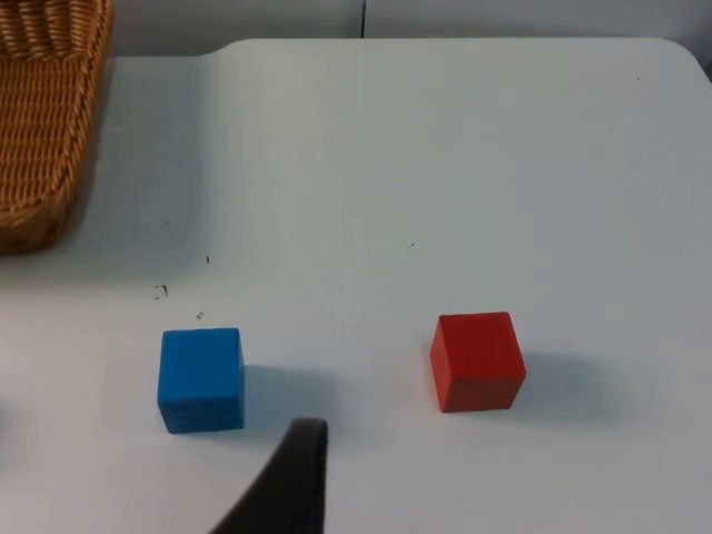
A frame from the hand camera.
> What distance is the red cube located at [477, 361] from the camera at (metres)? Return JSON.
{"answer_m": 0.431}
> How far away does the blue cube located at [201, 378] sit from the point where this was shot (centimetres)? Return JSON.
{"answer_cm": 41.7}
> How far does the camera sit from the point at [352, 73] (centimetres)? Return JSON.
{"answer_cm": 68.7}
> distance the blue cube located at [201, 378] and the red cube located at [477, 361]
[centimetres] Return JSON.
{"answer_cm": 17.3}
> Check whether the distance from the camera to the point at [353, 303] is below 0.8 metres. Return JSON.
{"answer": true}
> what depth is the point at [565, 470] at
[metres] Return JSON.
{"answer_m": 0.443}
